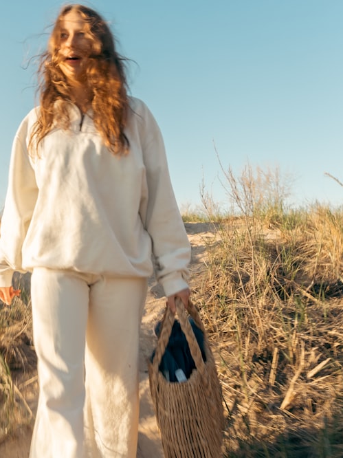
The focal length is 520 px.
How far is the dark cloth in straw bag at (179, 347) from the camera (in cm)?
212.5
